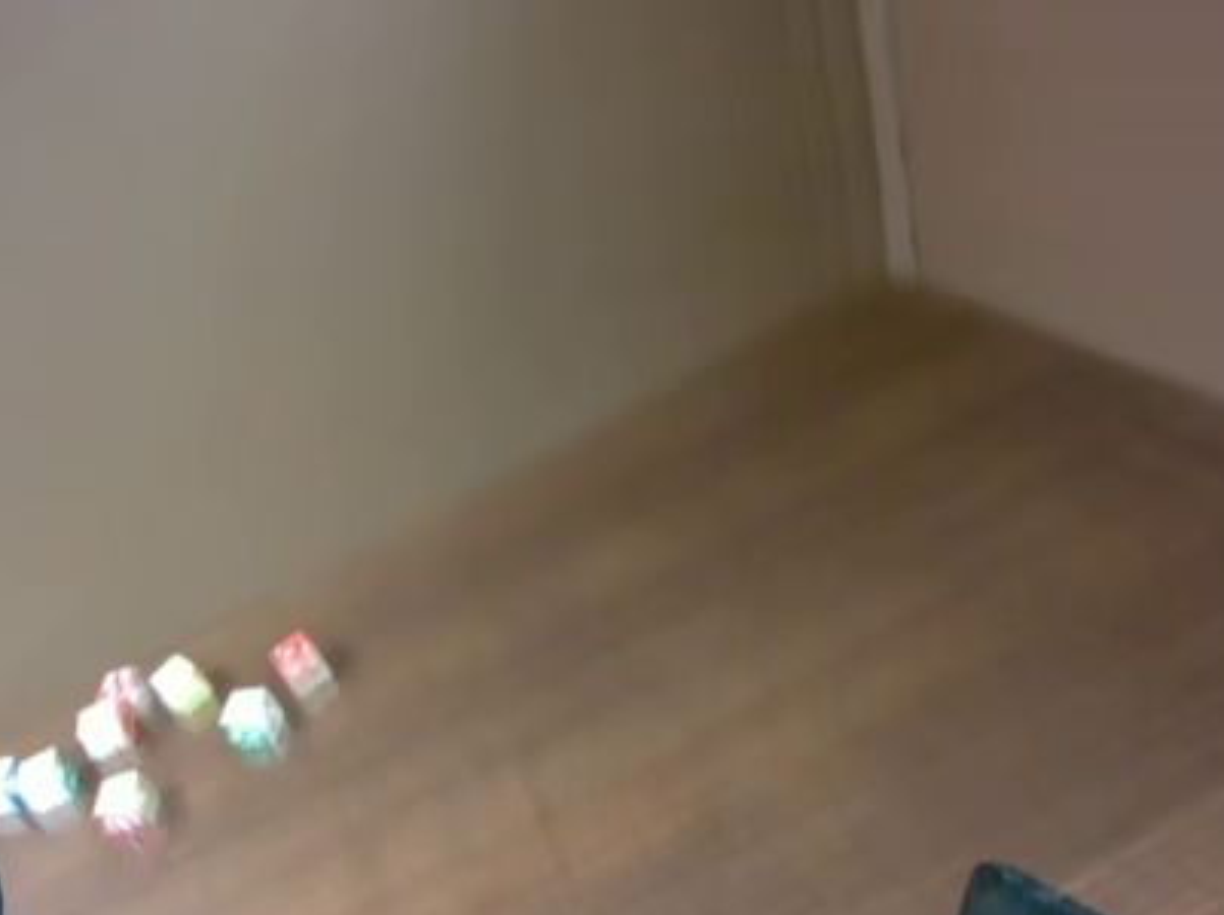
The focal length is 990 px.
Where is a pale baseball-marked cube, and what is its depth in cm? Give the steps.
Pixel: (251, 715)
Edge pixels: (229, 697), (283, 751)
Size in pixels = √((283 - 229)² + (751 - 697)²) = 76 px
Physical size ≈ 5.2 cm
Distance = focal length × physical size / size in pixels = 990 × 5.2 / 76 = 67.7 cm
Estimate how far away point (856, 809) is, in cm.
48.6
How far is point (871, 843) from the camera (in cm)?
47.0
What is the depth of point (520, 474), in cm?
81.2
